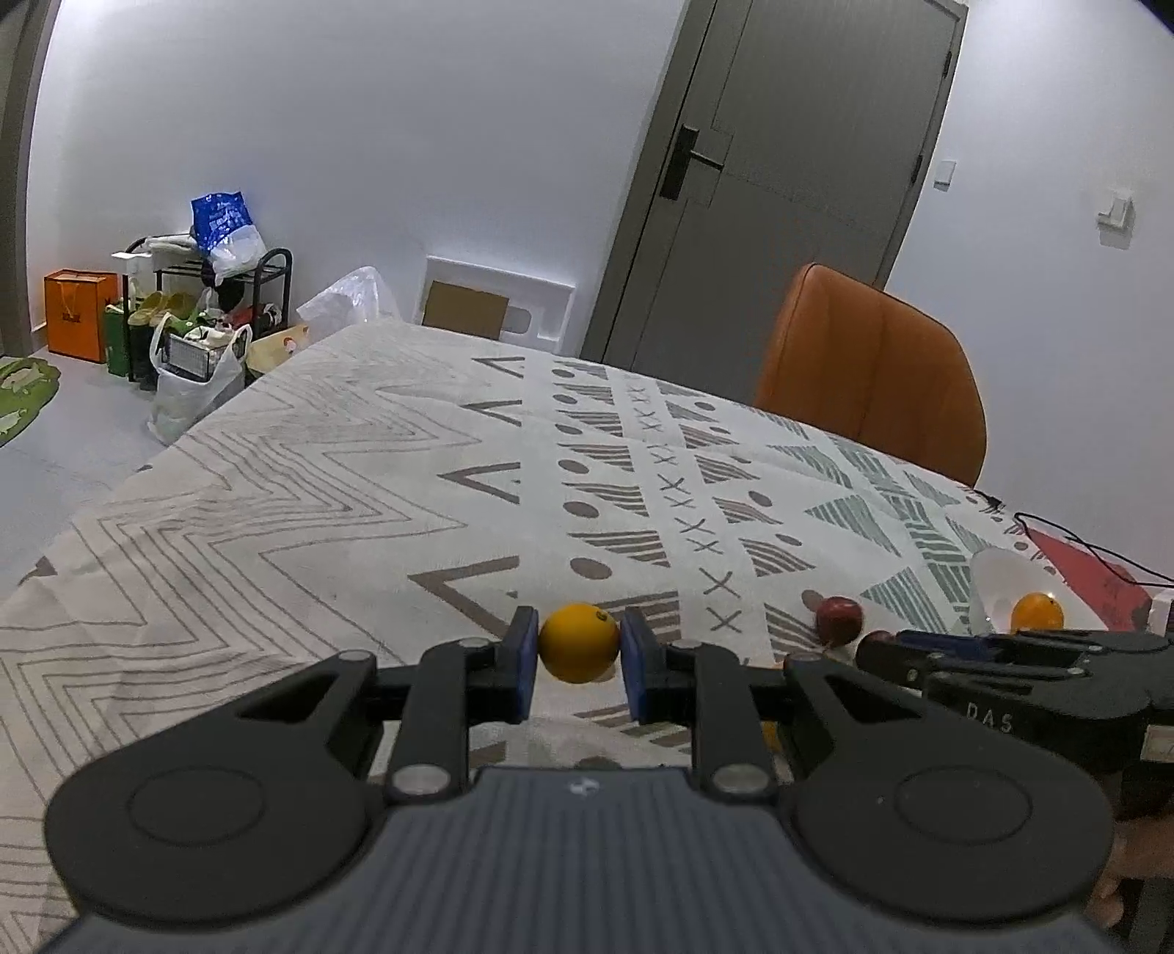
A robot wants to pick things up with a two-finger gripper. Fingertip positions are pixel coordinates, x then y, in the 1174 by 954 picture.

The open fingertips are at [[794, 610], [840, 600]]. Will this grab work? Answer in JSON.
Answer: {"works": false, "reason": "slips"}

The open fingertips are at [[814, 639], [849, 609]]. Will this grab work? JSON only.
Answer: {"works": true}

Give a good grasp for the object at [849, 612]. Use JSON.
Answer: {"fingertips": [[806, 647], [847, 594]]}

